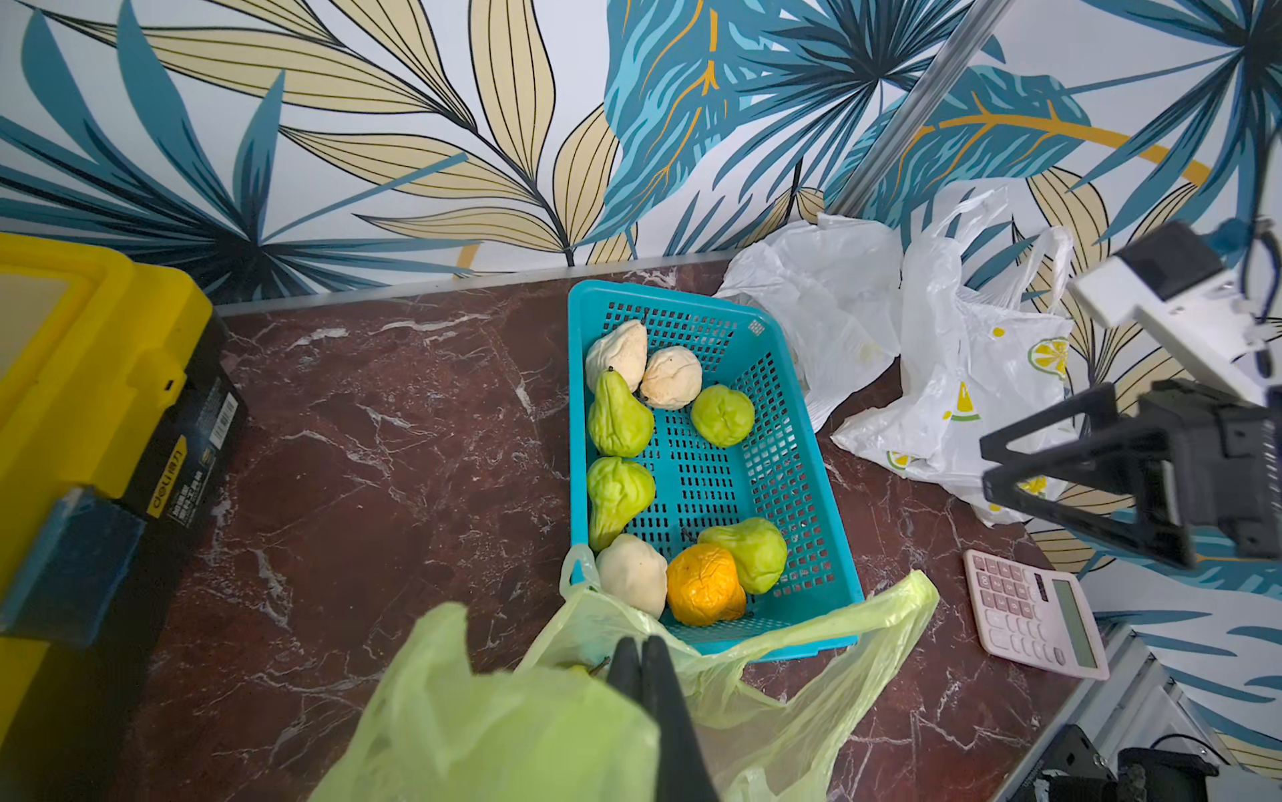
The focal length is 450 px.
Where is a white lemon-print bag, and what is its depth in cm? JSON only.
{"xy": [981, 355], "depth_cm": 57.0}
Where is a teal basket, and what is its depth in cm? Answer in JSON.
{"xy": [763, 477], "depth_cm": 52.6}
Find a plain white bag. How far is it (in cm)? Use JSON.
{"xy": [816, 274], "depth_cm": 66.2}
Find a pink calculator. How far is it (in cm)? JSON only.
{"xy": [1035, 619], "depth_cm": 56.0}
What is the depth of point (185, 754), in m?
0.303
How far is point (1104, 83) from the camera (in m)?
0.547
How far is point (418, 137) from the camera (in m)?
0.441
